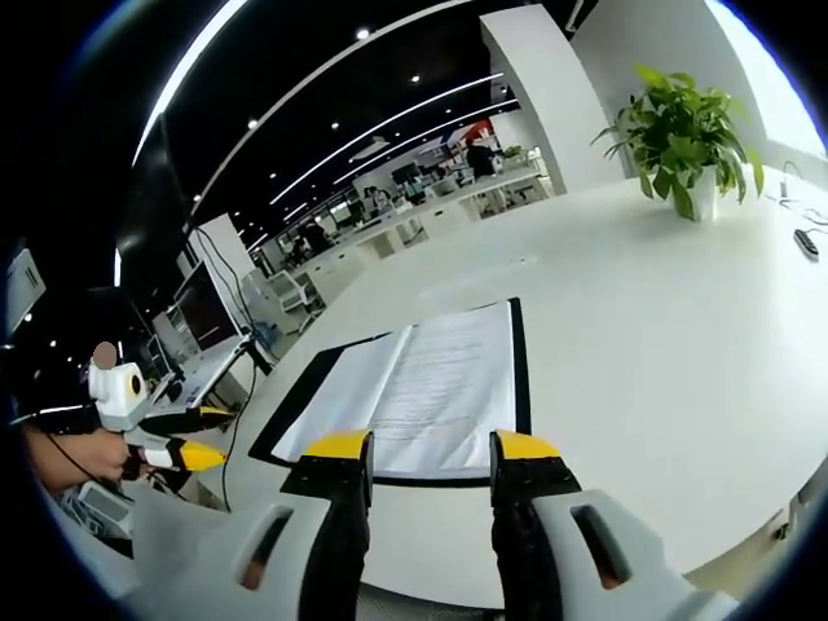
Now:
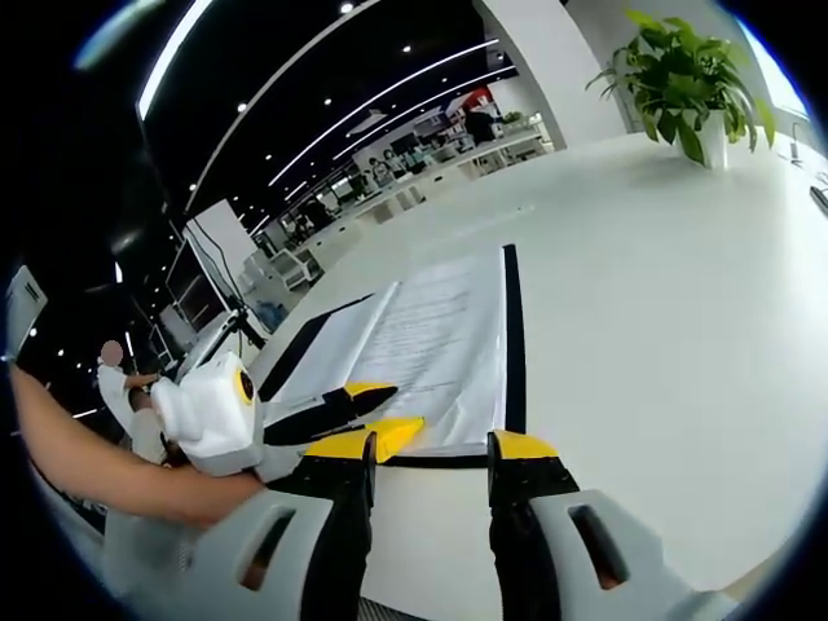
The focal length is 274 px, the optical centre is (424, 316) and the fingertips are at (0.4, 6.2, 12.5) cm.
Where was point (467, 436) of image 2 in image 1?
[484, 462]
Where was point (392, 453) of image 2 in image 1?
[418, 476]
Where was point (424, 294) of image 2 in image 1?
[439, 340]
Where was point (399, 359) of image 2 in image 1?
[420, 396]
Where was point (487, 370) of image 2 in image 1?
[499, 411]
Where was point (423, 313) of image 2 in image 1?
[439, 358]
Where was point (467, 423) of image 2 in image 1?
[483, 450]
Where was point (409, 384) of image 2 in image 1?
[430, 419]
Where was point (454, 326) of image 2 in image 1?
[469, 372]
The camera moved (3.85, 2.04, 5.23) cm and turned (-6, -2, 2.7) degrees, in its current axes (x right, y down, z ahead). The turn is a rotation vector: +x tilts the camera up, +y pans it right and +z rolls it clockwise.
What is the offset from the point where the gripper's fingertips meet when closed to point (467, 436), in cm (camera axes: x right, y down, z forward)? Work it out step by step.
Match in image 1: (484, 462)
Lens distortion: too large to triangulate
Depth ≈ 17.4 cm
Right of the camera ≈ 2.9 cm
Down from the camera ≈ 8.3 cm
From the fingertips = (right, down, depth) - fingertips = (2.9, 8.3, 17.4) - (0.4, 6.2, 12.5) = (2.5, 2.1, 4.9) cm
Between the fingers? no
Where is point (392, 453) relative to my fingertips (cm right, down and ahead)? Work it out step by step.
Match in image 1: (418, 476)
Lens distortion: too large to triangulate
Depth ≈ 18.5 cm
Right of the camera ≈ -2.4 cm
Down from the camera ≈ 10.2 cm
From the fingertips = (right, down, depth) - fingertips = (-2.4, 10.2, 18.5) - (0.4, 6.2, 12.5) = (-2.8, 4.0, 6.0) cm
Between the fingers? no
